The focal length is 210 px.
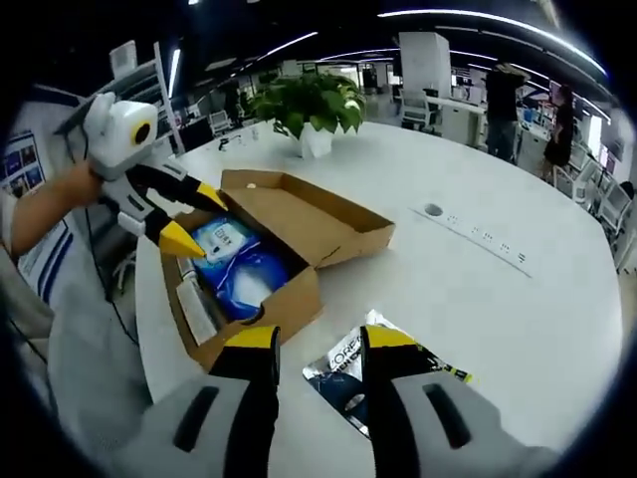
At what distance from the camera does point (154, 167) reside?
6.79 inches

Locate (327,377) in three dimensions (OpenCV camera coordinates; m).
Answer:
(0.009, 0.155, 0.190)

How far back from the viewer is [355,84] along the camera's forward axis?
0.524 m

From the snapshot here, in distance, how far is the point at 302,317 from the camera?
0.228 metres

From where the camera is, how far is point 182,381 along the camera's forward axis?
0.606 ft

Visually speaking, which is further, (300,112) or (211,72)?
(211,72)

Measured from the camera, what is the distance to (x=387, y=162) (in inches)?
22.69

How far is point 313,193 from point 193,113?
650.1cm

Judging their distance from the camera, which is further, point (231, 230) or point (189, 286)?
point (231, 230)

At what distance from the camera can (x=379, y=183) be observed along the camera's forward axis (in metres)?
0.483

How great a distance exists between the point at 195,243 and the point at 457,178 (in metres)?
0.598

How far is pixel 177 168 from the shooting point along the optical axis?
20.2cm

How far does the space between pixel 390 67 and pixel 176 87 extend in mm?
5962

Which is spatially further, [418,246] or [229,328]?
[418,246]

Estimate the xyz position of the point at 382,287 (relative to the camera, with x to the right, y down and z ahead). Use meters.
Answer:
(0.087, 0.071, 0.273)

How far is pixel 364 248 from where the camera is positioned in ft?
0.814

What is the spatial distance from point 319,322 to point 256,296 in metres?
0.085

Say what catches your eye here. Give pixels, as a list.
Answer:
- white table [518,329]
